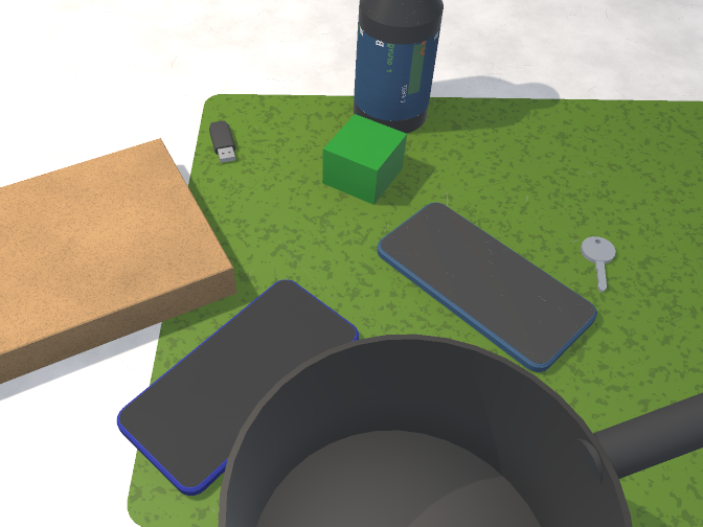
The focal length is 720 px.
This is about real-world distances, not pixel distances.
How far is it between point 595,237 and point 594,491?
0.796 feet

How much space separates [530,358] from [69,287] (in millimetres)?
293

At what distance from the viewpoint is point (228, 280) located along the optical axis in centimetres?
47.2

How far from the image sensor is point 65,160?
56.5 cm

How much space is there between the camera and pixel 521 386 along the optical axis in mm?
351

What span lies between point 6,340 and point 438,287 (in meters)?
0.274

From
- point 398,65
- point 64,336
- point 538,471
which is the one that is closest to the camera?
point 538,471

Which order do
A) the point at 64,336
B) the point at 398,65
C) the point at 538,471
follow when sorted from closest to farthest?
the point at 538,471 → the point at 64,336 → the point at 398,65

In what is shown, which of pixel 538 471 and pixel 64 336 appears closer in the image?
pixel 538 471

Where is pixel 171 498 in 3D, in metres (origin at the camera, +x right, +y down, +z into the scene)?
(-0.100, 0.130, 0.394)

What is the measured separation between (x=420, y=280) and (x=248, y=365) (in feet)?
0.430

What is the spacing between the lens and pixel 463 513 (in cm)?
39.3

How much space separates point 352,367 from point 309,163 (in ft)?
0.818

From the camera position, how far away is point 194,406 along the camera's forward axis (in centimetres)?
42.2

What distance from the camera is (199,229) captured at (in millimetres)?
484

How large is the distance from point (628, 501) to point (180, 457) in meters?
0.249

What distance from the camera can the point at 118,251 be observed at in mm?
469

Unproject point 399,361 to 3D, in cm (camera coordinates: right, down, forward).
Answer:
(2.4, 5.0, 36.8)

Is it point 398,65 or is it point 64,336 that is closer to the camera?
point 64,336

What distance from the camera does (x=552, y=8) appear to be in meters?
0.733

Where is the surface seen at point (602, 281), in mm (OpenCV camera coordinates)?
(171, 13, 503)

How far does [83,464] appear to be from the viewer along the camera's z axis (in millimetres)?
404
